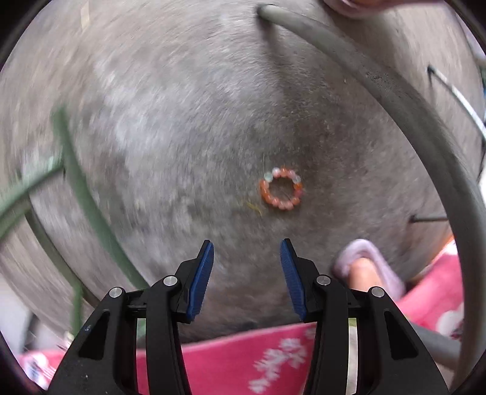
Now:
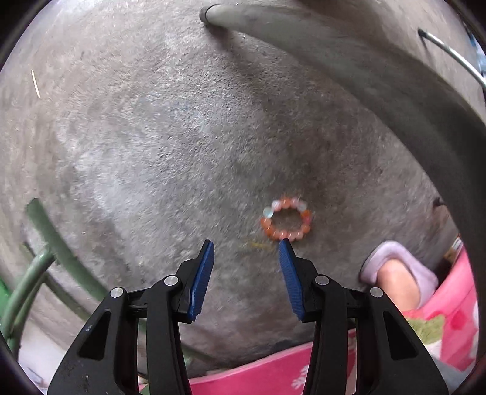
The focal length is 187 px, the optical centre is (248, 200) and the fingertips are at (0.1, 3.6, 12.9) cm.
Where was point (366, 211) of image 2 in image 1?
[347, 203]
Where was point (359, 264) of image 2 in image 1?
[333, 253]
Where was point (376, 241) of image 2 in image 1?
[352, 235]
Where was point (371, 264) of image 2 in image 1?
[344, 255]
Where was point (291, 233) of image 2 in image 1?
[282, 202]
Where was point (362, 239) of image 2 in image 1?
[341, 228]
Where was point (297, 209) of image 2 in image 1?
[292, 180]
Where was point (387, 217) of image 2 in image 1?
[364, 215]
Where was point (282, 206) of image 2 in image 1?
[281, 174]
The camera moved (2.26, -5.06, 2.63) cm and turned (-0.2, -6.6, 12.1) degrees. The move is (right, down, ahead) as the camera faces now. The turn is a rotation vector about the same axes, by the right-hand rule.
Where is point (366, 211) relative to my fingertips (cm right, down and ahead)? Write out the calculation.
Same point in image 1: (347, 203)
Lens distortion: too large to triangulate
Estimated depth: about 22.7 cm
Right of the camera: about 16.8 cm
Down from the camera: about 1.6 cm
From the fingertips = (right, down, depth) - fingertips = (16.8, 1.6, 22.7) - (0.1, 3.6, 12.9) = (16.7, -2.0, 9.8) cm
If I closed now, would that point be between the fingertips? no
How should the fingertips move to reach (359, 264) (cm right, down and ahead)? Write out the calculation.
Same point in image 1: (333, 253)
Lens distortion: too large to triangulate
Estimated depth: about 26.2 cm
Right of the camera: about 18.9 cm
Down from the camera: about 11.0 cm
From the fingertips = (right, down, depth) - fingertips = (18.9, 11.0, 26.2) - (0.1, 3.6, 12.9) = (18.8, 7.4, 13.3) cm
If I closed now, would that point be between the fingertips? no
